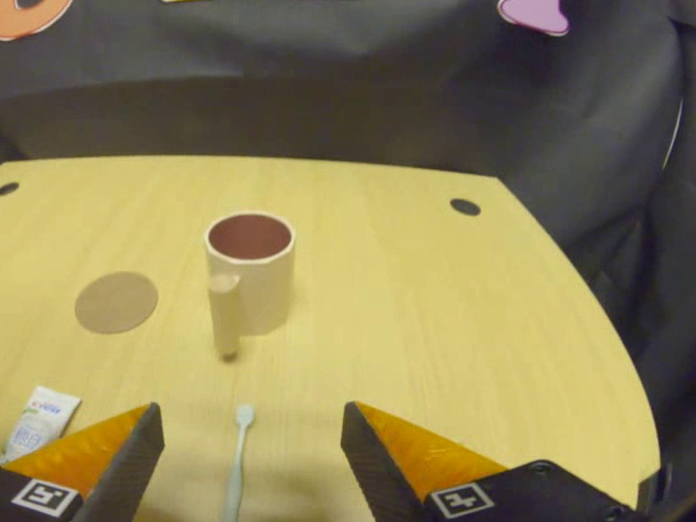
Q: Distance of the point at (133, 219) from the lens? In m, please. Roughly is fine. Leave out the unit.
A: 0.45
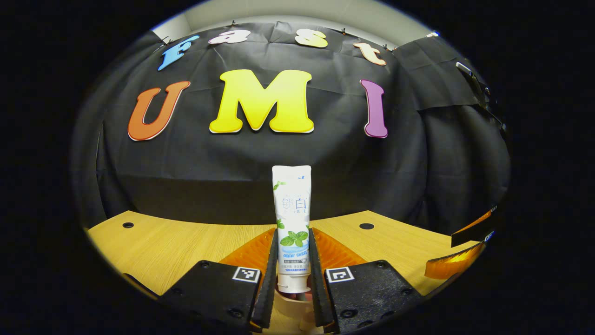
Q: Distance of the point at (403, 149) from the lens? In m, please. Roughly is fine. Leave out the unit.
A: 0.61
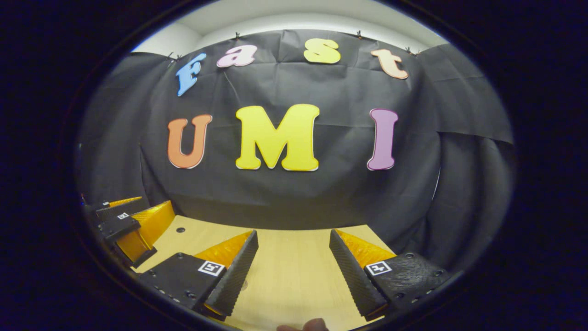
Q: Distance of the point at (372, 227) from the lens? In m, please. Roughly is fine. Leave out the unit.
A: 0.65
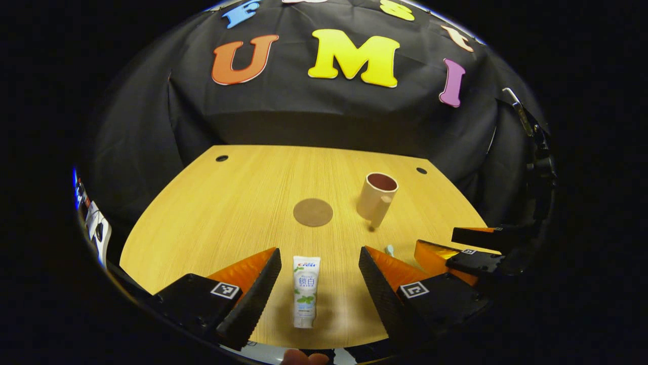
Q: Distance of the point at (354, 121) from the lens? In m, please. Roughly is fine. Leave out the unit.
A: 0.62
